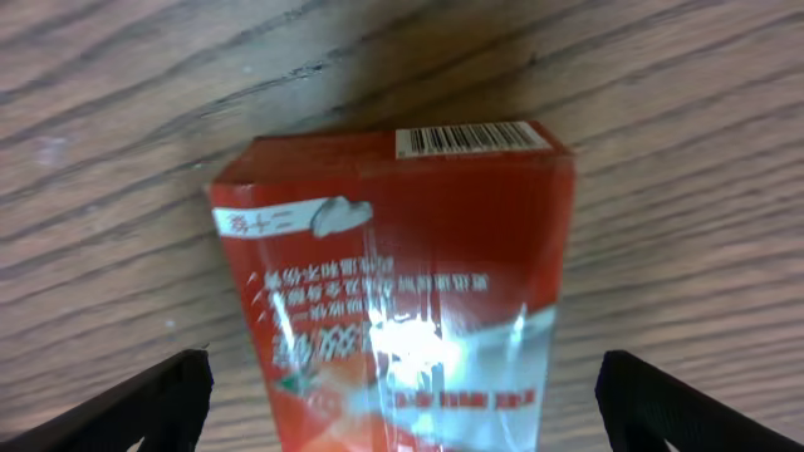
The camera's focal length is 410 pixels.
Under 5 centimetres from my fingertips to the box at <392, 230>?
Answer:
Yes.
